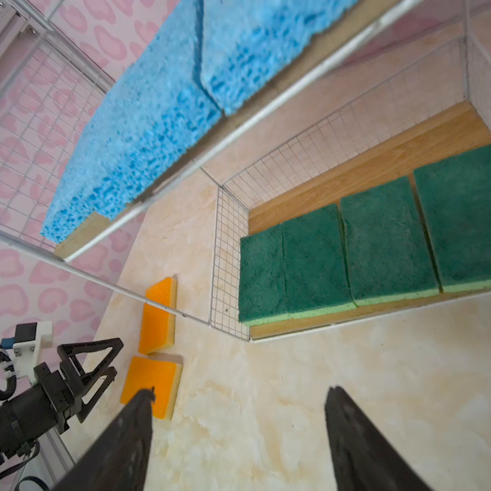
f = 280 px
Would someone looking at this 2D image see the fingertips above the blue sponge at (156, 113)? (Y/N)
N
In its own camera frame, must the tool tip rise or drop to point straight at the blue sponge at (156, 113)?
Up
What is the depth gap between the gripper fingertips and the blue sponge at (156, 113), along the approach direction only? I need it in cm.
Approximately 5.1 cm
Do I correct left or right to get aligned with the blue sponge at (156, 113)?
Left
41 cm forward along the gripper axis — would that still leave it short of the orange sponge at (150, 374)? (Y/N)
N
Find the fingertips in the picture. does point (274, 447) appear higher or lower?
Lower
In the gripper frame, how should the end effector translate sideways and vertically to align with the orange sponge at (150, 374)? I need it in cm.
Left by 13.4 cm, down by 27.8 cm
